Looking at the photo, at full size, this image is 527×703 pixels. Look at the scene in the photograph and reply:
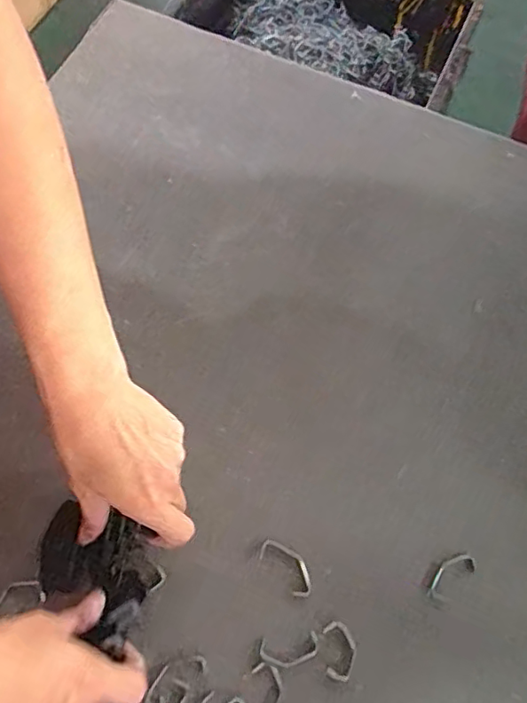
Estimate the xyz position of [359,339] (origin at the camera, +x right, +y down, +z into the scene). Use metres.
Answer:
(0.076, -0.009, 0.443)

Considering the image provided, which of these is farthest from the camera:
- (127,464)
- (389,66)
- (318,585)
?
(389,66)

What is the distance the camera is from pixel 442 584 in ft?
1.227

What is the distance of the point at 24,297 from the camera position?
29.5 centimetres

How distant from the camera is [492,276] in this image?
1.493ft

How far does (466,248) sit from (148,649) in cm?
38.4

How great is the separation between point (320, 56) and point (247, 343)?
38.6 centimetres

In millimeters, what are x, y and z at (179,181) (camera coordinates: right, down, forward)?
(-73, -147, 485)

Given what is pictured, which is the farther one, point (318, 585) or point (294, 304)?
point (294, 304)

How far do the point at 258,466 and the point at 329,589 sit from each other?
96 millimetres

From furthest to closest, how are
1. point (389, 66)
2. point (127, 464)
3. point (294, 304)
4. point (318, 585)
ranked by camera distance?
point (389, 66) > point (294, 304) > point (318, 585) > point (127, 464)

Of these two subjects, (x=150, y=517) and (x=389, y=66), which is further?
(x=389, y=66)

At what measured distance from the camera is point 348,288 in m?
0.460

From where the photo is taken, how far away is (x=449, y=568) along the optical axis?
0.377 metres

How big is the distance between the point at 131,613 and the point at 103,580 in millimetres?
41

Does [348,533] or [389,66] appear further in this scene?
[389,66]

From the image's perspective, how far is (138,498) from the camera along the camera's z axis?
0.329m

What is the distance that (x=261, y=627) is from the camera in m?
0.369

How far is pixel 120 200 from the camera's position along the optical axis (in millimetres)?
478

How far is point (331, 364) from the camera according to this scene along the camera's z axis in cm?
43.7

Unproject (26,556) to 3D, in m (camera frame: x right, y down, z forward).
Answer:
(-0.162, 0.139, 0.381)

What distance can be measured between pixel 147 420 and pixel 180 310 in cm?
12.9

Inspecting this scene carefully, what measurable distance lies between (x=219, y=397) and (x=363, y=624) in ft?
0.606
